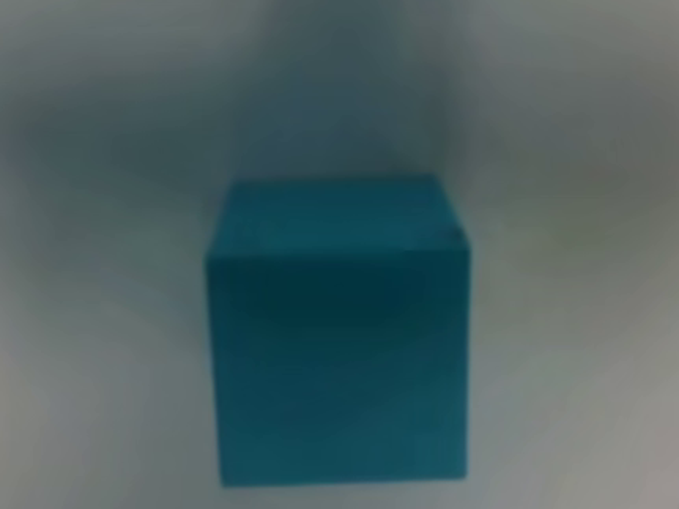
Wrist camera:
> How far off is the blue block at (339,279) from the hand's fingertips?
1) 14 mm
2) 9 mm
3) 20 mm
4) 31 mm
4
